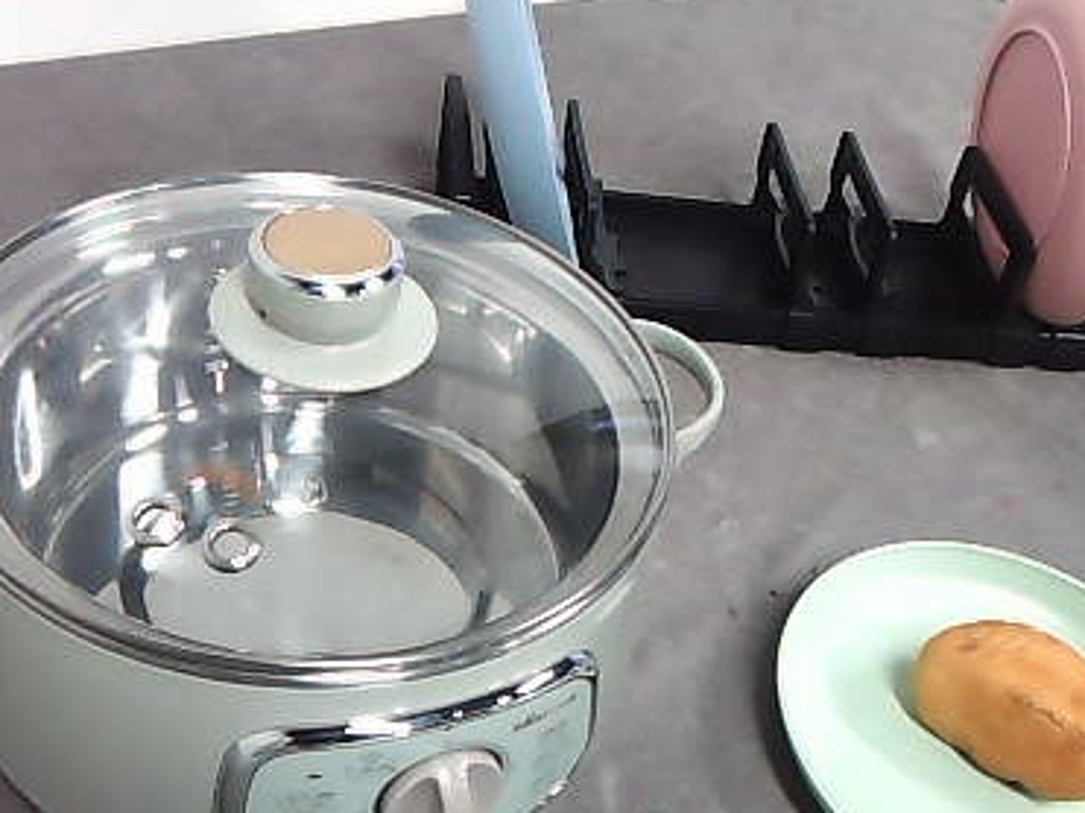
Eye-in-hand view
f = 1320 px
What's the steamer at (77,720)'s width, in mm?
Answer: 264 millimeters
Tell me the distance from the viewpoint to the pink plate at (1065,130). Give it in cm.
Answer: 67.7 centimeters
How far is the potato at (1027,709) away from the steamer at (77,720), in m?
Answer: 0.351 meters
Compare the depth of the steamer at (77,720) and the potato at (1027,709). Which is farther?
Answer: the potato
